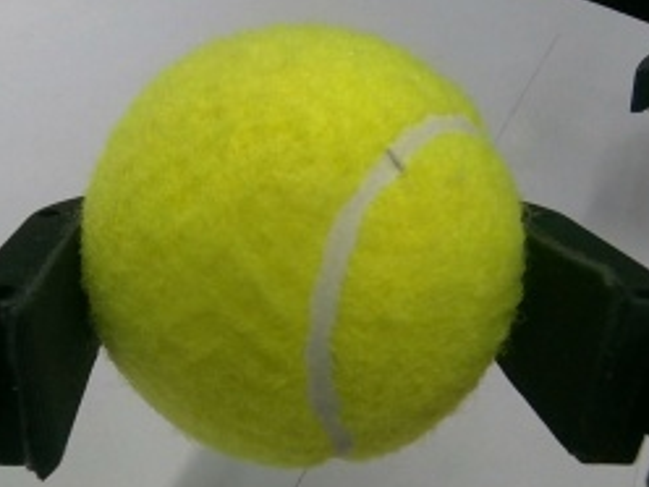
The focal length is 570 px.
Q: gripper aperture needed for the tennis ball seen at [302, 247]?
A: Approx. 6.5 centimeters.
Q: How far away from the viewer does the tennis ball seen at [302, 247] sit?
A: Approx. 7.0 centimeters.
